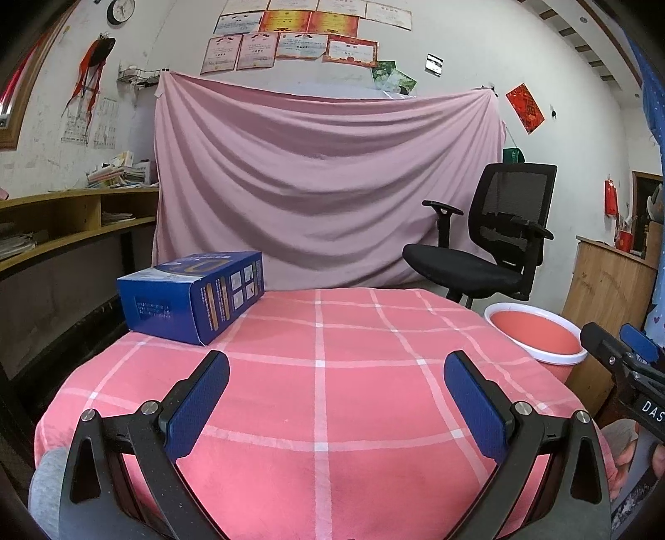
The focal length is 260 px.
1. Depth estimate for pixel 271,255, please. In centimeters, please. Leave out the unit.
115.2
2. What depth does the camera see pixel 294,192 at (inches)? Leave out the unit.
42.7
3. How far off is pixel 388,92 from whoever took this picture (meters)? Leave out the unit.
1.037
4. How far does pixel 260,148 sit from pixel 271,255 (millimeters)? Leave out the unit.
507
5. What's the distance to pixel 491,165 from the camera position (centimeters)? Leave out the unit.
99.7
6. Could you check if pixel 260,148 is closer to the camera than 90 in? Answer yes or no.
Yes.
